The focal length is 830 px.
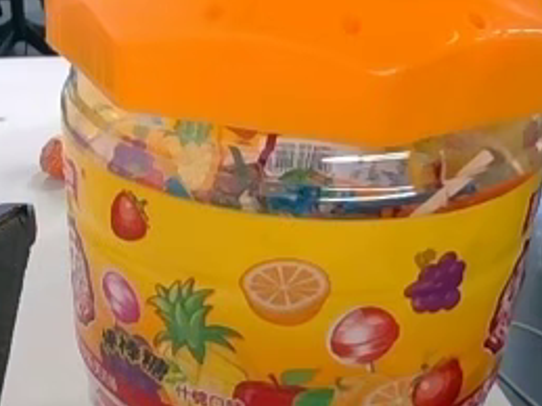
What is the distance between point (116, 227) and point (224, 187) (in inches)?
1.25

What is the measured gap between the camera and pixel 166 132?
16.3cm

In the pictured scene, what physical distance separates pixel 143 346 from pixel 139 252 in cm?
2.7

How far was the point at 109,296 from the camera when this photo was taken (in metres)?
0.192

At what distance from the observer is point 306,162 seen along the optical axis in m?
0.156

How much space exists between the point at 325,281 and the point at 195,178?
1.29 inches

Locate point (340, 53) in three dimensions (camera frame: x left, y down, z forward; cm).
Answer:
(-1.2, -2.6, 14.5)

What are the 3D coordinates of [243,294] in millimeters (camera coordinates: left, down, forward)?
(6, 18, 169)

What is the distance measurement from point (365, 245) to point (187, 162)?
1.50 inches

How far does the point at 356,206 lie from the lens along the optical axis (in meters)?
0.158

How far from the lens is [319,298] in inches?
6.60

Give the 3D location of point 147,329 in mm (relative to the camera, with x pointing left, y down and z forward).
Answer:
(28, 29, 187)

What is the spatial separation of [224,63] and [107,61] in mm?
28

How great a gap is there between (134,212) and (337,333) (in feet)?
0.161

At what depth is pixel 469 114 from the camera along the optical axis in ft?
0.513

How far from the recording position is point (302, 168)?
6.14 inches

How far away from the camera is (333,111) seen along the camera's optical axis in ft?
0.483

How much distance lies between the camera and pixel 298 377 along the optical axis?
0.180 m
